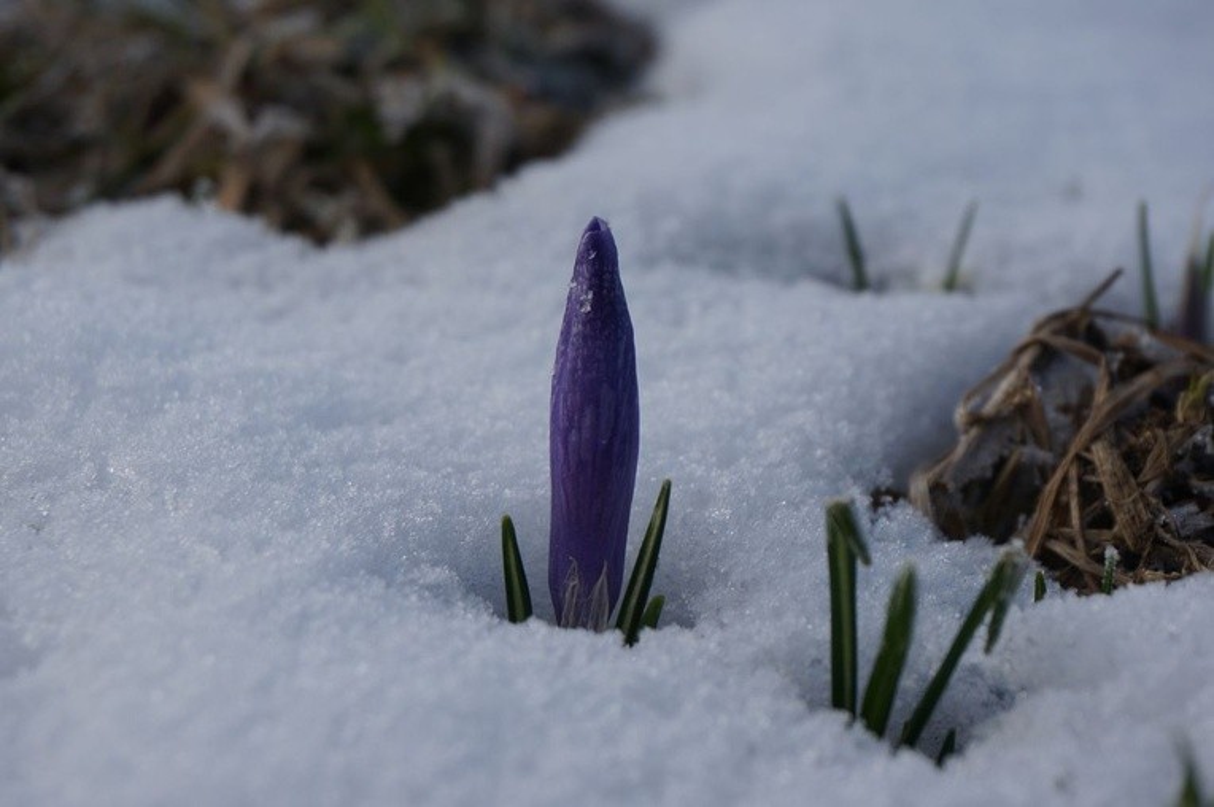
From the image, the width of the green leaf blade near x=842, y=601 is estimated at 3 millimetres.
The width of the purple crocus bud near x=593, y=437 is 11 millimetres.
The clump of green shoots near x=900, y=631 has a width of 22 millimetres.
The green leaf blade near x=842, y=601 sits 216 millimetres from the camera.
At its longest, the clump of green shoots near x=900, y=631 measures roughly 32 millimetres.
